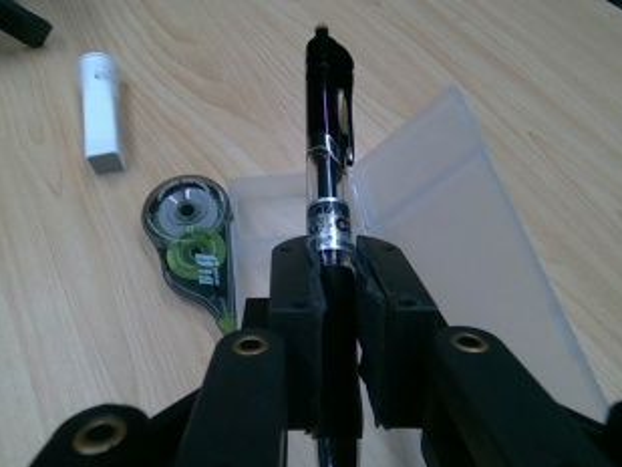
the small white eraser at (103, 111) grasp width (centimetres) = 2.2
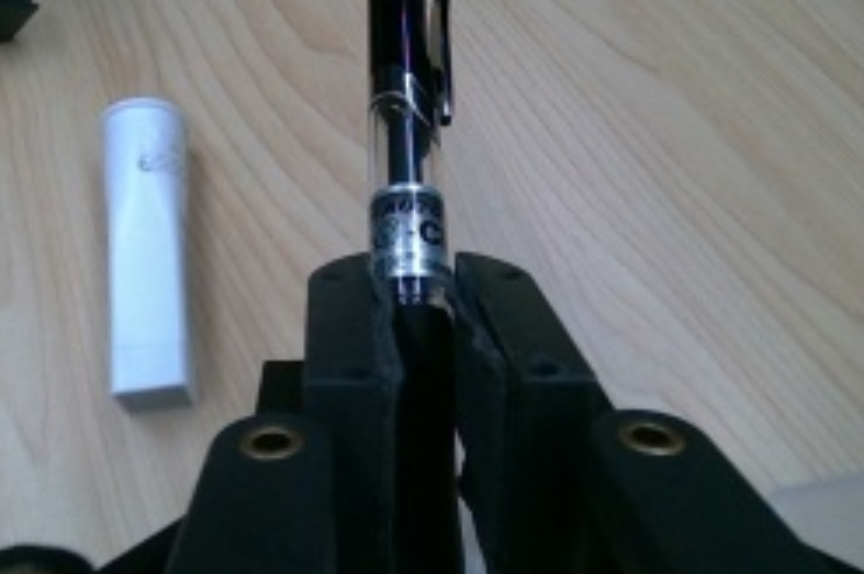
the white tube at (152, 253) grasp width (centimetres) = 1.9
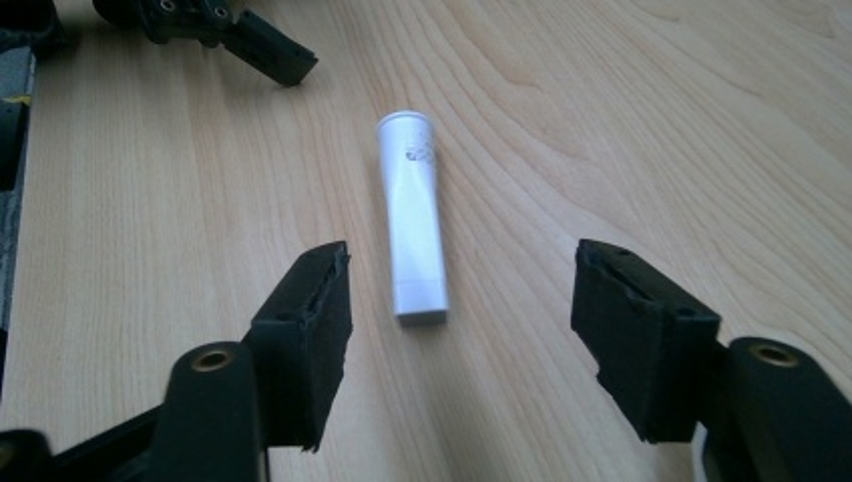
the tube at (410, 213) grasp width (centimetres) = 1.9
